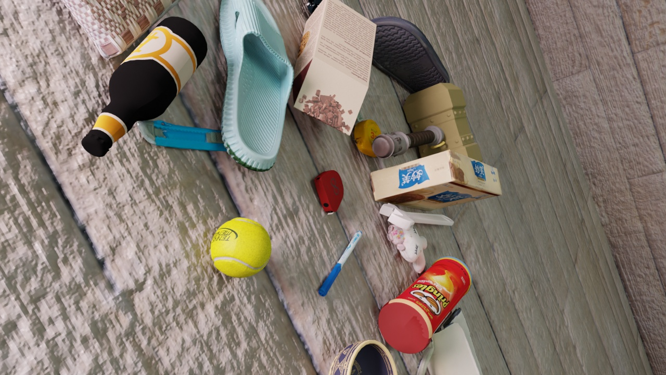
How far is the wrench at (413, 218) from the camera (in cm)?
89.5
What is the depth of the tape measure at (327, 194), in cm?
71.8
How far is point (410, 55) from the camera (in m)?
0.913
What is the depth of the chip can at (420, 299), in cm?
80.6
